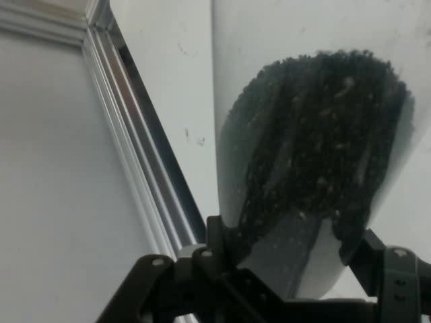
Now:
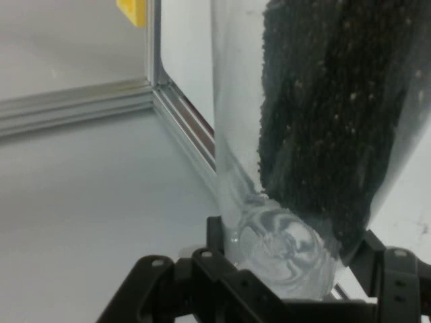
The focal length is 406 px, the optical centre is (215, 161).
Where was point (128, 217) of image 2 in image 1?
[15, 140]
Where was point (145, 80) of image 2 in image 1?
[83, 16]
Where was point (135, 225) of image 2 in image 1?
[20, 150]
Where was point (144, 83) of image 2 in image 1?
[81, 18]
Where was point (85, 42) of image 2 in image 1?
out of view
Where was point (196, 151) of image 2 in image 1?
[113, 102]
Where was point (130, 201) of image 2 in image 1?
[22, 125]
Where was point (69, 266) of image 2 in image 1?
out of view
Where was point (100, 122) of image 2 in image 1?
[17, 38]
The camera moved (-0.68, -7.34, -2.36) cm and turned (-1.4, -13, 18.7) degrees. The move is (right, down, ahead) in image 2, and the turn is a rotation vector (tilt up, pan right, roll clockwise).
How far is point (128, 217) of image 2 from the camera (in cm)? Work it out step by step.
Match in image 1: (15, 140)
Lens distortion: small
With the camera's turn undone = (15, 140) rotated by (1.4, 13, -18.7) degrees = (120, 178)
Shift in y = 178 − 217 = -39 px
Pixels from centre = 178 − 161 = 17 px
Depth = (focal length × move down − pixels from centre × move ahead) / shift = (406 × (-7.34) − 17 × (-2.36)) / (-39) = (-2980.04 − (-40.12)) / (-39) = -2939.92 / (-39) = 75.4 cm
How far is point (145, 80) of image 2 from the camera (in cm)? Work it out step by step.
Match in image 1: (83, 16)
Lens distortion: small
With the camera's turn undone = (83, 16) rotated by (1.4, 13, -18.7) degrees = (139, 47)
Shift in y = 47 − 80 = -33 px
Pixels from centre = 47 − 161 = -114 px
Depth = (focal length × move down − pixels from centre × move ahead) / shift = (406 × (-7.34) − (-114) × (-2.36)) / (-33) = (-2980.04 − 269.04) / (-33) = -3249.08 / (-33) = 98.5 cm
